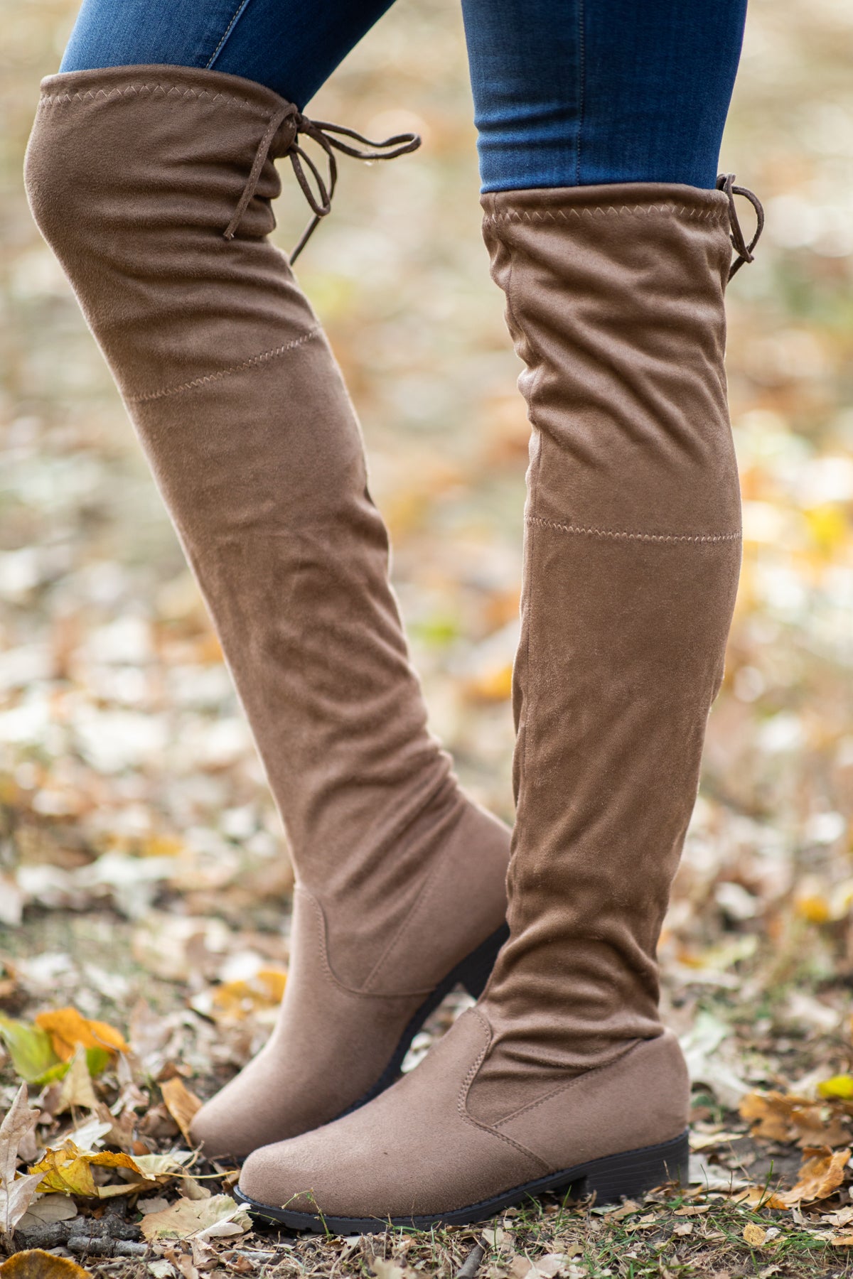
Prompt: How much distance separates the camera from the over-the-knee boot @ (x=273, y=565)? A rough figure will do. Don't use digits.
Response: one hundred two centimetres

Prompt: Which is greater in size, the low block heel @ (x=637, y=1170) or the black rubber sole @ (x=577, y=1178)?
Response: the black rubber sole

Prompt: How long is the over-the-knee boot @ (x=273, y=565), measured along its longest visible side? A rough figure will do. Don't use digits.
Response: sixty centimetres

